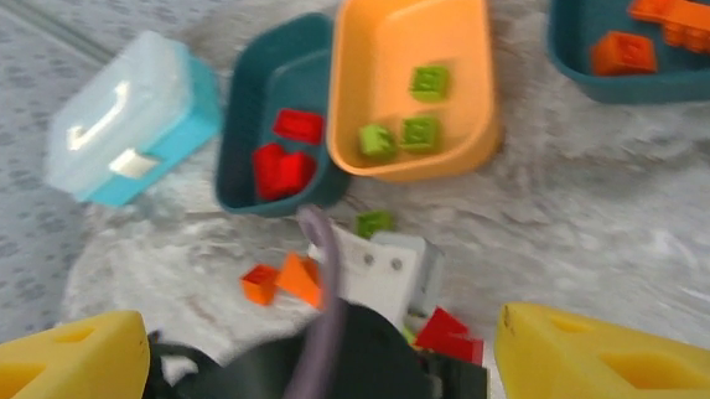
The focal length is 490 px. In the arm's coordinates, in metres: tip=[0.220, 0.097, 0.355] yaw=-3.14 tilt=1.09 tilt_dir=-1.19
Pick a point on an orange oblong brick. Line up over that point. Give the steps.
Orange oblong brick: at (620, 52)
Going straight down, the gripper lands at: (605, 390)
Gap right in the image ≈ 0.084 m
Gap up in the image ≈ 0.246 m
Image right, in the arm's axes = (cos(yaw), sin(yaw)) = (cos(-3.14), sin(-3.14)) = (-1.000, -0.002)
Image up, in the arm's axes = (-sin(yaw), cos(yaw)) = (0.002, -1.000)
Move = gap right × image right + gap up × image up = 0.084 × (-1.000, -0.002) + 0.246 × (0.002, -1.000) = (-0.084, -0.246) m
Goal = tip + move = (0.220, 0.097) + (-0.084, -0.246) = (0.136, -0.149) m
Distance to move = √((-0.084)² + (-0.246)²) = 0.260 m
Lined up before the move (within 0.02 m)? 0.260 ≥ 0.02, so no
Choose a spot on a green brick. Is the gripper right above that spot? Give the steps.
Green brick: at (430, 79)
Going straight down, the gripper lands at: (605, 390)
Gap right in the image ≈ -0.079 m
Gap up in the image ≈ 0.291 m
Image right, in the arm's axes = (cos(yaw), sin(yaw)) = (cos(-3.14), sin(-3.14)) = (-1.000, -0.002)
Image up, in the arm's axes = (-sin(yaw), cos(yaw)) = (0.002, -1.000)
Move = gap right × image right + gap up × image up = -0.079 × (-1.000, -0.002) + 0.291 × (0.002, -1.000) = (0.080, -0.291) m
Goal = tip + move = (0.220, 0.097) + (0.080, -0.291) = (0.300, -0.194) m
Distance to move = √(0.080² + (-0.291)²) = 0.302 m
Lined up (within 0.02 m)? 0.302 ≥ 0.02, so no
